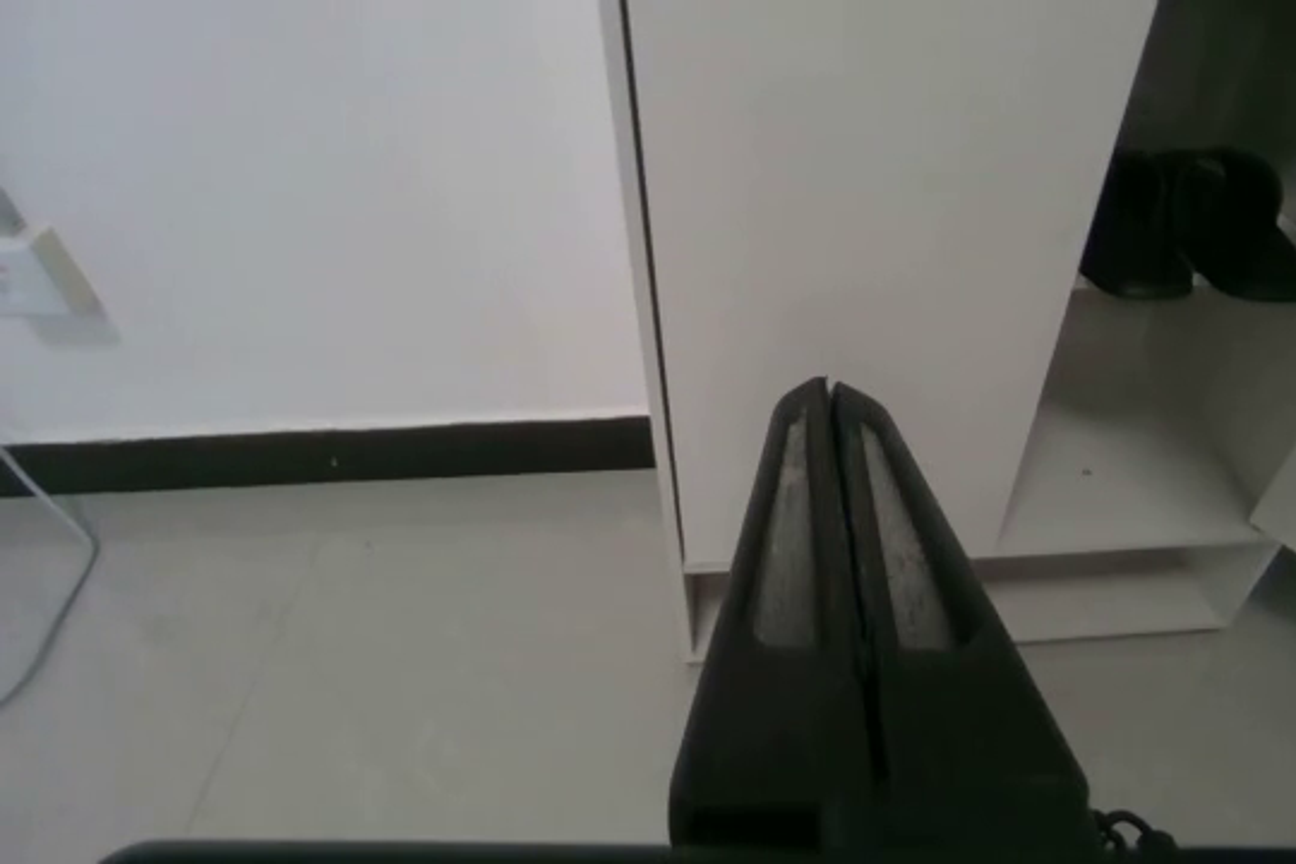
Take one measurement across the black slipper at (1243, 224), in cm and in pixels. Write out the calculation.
Real span: about 7.0 cm
Edges: (1182, 247), (1277, 212)
Span in the image = sqrt((1277 - 1182)^2 + (247 - 212)^2) = 101 px
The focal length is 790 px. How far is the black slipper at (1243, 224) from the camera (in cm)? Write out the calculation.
Depth = focal length * real span / span in the image = 790 * 7.0 / 101 = 54.8 cm
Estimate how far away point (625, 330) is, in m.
0.717
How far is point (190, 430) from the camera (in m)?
0.761
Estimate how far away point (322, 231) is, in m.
0.641
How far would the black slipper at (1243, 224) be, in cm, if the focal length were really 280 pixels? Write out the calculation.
Depth = focal length * real span / span in the image = 280 * 7.0 / 101 = 19.4 cm
